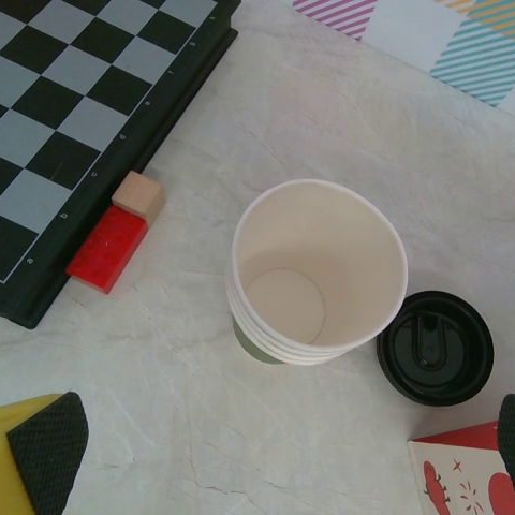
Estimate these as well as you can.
**Suppose a gust pushed the black lid leftward in the camera's view. Would that bring it nearer to the tan block located at (138, 195) side to side?**
Yes

**Which side edge of the image is the black lid not nearer to than the tan block located at (138, 195), left or right?**
Left

